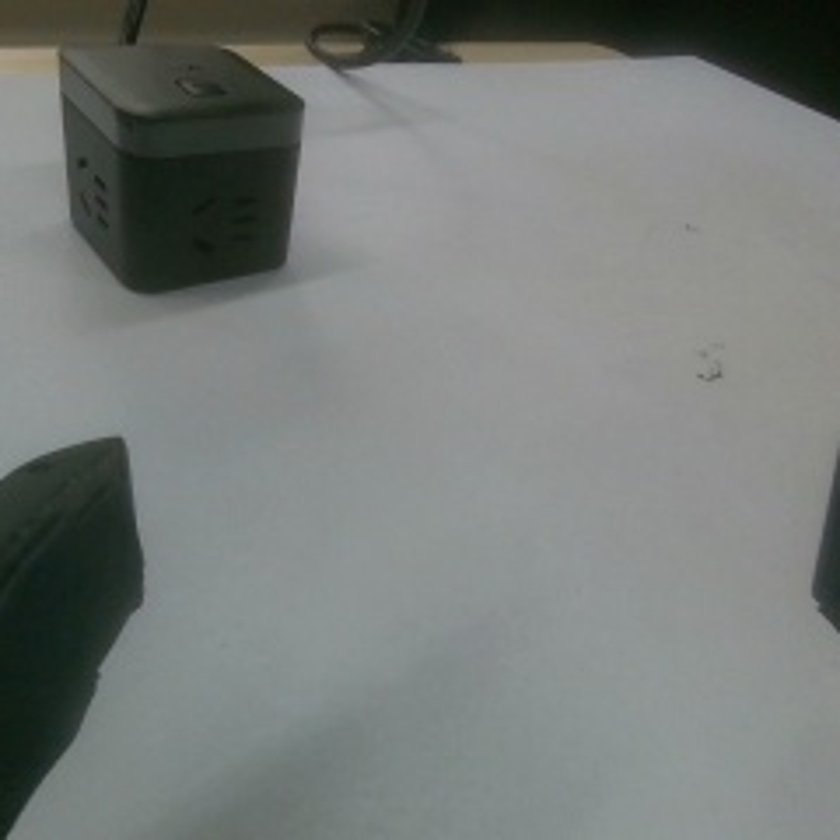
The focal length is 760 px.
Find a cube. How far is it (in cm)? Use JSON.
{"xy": [180, 162], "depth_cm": 21.6}
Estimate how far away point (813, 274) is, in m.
0.36
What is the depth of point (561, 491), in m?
0.21
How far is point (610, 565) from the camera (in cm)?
18.9
